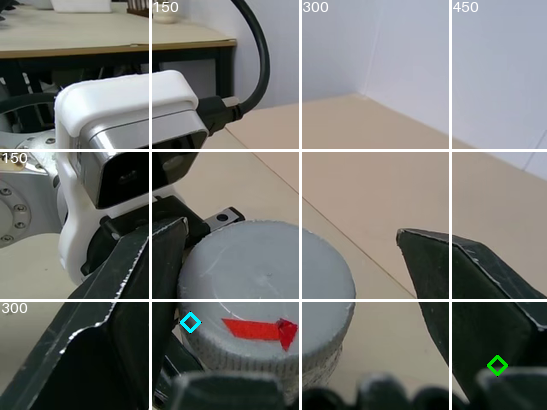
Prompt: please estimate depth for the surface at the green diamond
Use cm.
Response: 6.3 cm

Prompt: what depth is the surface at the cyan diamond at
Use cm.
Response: 8.0 cm

